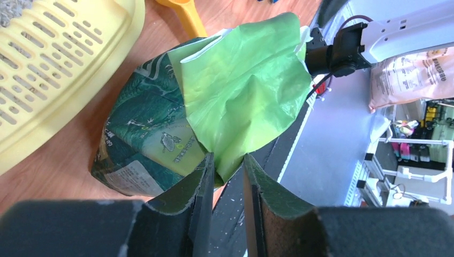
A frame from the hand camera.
Give the straight-line distance between the litter box lip and the tool tip. (Unit: inches)
Answer:
approx. 6.5 inches
What's the along-axis gap between the gripper tips and the yellow scoop? (Unit: inches)
Answer:
approx. 9.6 inches
How far is the yellow scoop laterally from where the fingertips are? (Unit: inches)
Answer:
left: 2.4 inches
